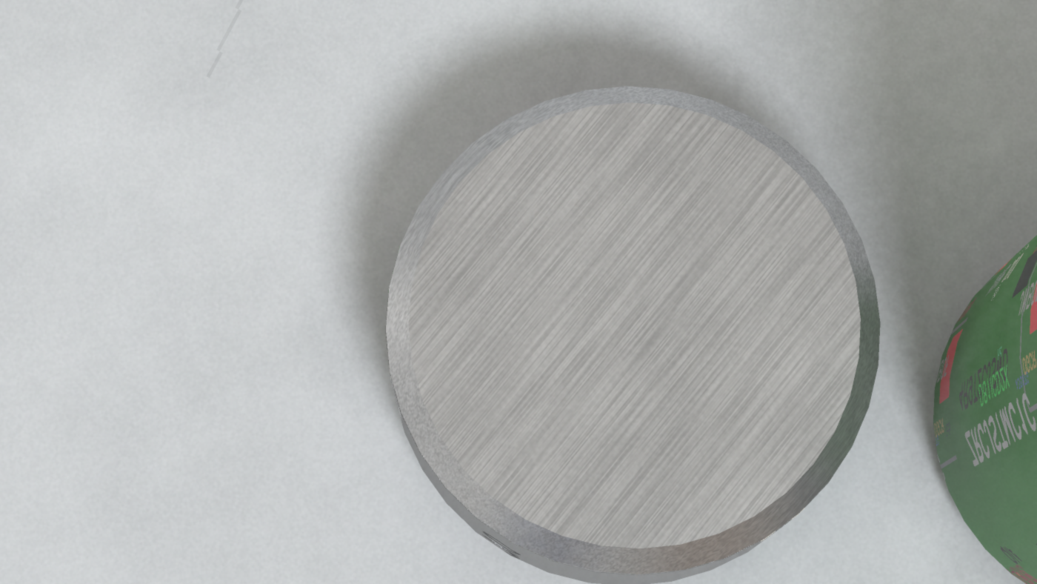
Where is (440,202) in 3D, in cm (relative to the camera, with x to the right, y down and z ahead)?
(-1.3, -1.5, 43.2)

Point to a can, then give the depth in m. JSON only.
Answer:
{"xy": [631, 335], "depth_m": 0.428}

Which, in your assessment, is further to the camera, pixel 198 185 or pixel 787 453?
pixel 198 185

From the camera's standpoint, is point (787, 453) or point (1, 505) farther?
point (1, 505)

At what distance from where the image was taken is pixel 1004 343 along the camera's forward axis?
396mm

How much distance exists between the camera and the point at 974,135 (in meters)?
0.47

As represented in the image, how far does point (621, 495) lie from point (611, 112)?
6.6 cm

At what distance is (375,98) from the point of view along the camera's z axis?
0.47 meters

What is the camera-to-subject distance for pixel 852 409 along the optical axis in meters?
0.43

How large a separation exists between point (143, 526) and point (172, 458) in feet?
0.04

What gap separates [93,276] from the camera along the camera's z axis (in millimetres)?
464

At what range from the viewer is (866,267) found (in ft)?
1.42

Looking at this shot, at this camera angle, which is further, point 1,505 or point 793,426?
point 1,505

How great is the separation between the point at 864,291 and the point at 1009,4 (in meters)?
0.08

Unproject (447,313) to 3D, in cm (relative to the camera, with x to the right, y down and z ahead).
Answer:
(-1.2, 0.4, 42.8)

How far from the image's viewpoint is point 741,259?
431 mm

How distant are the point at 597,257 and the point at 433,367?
0.03 metres

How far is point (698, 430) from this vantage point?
16.74 inches
